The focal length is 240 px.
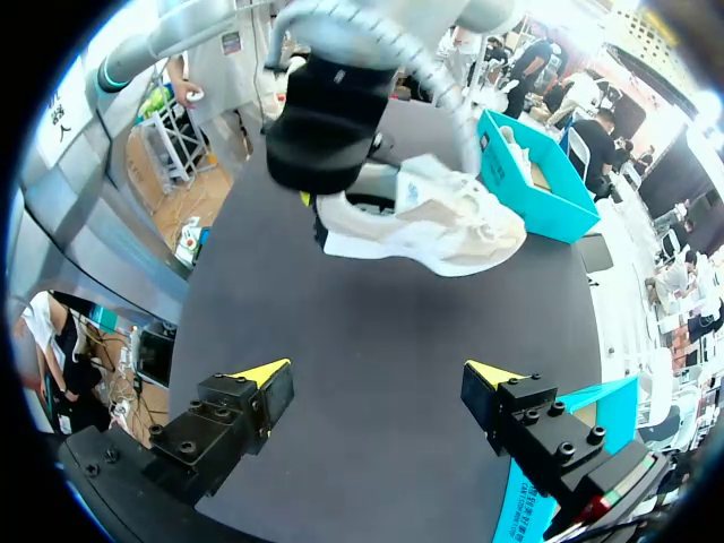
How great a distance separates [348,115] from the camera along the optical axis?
128 mm

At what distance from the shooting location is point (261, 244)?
1.377 feet

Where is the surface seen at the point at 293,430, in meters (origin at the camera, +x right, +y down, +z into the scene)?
(-0.132, 0.235, 0.297)

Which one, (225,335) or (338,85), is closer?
(338,85)

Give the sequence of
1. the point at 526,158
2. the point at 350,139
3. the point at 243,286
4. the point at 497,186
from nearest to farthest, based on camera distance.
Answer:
the point at 350,139 → the point at 243,286 → the point at 497,186 → the point at 526,158

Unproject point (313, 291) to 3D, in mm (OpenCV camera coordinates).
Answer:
(-110, 22, 395)

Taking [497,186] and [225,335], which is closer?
[225,335]

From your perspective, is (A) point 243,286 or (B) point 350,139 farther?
(A) point 243,286

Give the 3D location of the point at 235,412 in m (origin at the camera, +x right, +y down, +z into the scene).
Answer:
(-0.046, 0.043, 0.058)

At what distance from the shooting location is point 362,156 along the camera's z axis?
134 millimetres

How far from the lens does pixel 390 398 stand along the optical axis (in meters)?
0.34

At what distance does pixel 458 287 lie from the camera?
1.408 feet

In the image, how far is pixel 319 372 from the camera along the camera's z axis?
0.34 m

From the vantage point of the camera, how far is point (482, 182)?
57.0cm

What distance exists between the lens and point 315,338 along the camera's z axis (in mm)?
363

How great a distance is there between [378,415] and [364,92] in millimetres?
388

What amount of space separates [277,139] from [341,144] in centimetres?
4.1

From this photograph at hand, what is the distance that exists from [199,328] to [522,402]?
0.47 m

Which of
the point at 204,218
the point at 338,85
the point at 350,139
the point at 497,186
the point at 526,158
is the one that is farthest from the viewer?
the point at 204,218

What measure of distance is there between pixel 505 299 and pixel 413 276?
19.7 centimetres

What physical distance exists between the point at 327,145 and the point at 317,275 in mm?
299

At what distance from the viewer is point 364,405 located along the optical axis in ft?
1.08

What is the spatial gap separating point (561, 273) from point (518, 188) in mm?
259
